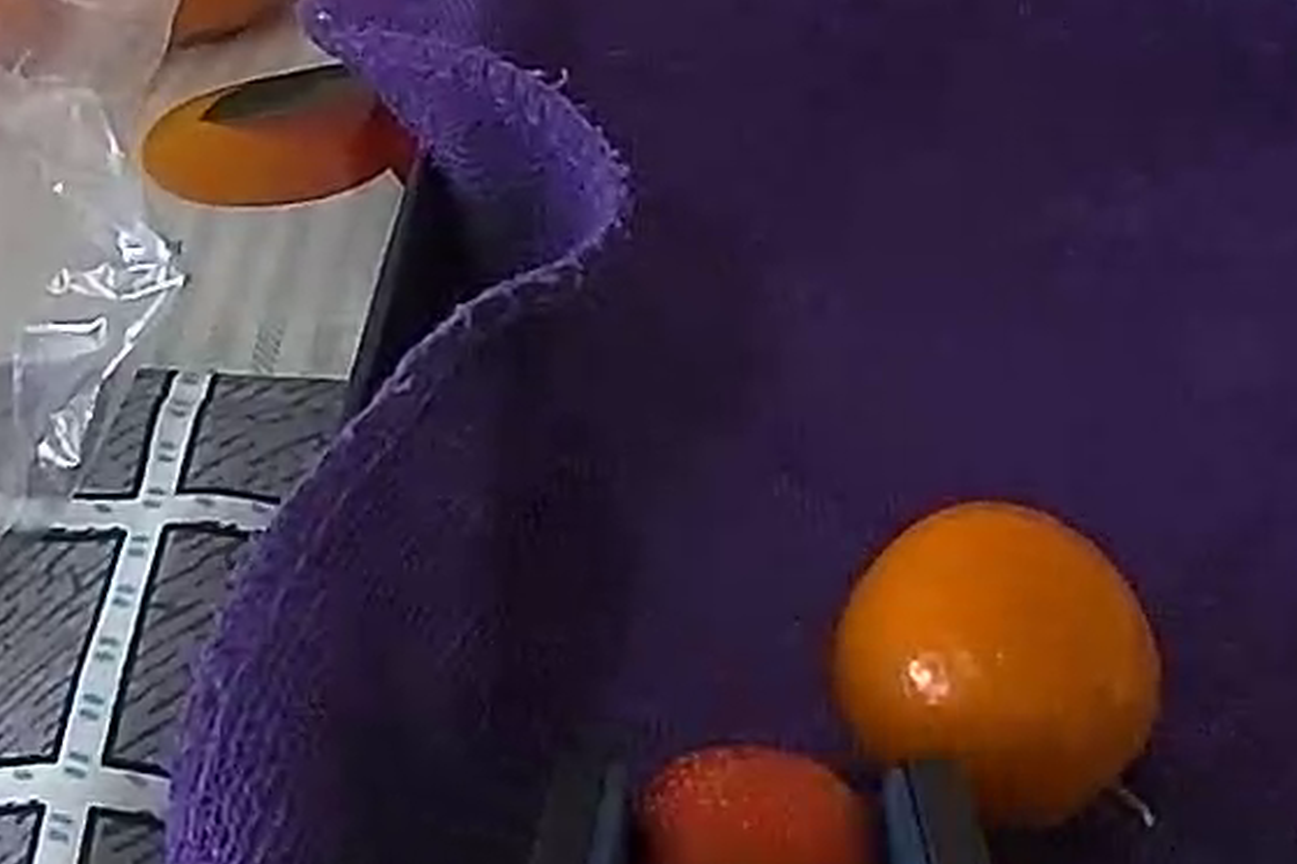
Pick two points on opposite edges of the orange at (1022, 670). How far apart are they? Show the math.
Real span ≈ 3.2 cm
Edges: (857, 581), (1146, 737)
Span in pixels = √((1146 - 857)² + (737 - 581)²) = 328 px
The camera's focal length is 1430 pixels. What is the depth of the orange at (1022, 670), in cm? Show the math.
Depth = focal length · real span / span in pixels = 1430 · 3.2 / 328 = 14.0 cm
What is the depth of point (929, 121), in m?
0.22
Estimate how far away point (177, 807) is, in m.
0.10
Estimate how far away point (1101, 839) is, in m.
0.14
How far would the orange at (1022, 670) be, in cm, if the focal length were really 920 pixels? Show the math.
Depth = focal length · real span / span in pixels = 920 · 3.2 / 328 = 9.0 cm
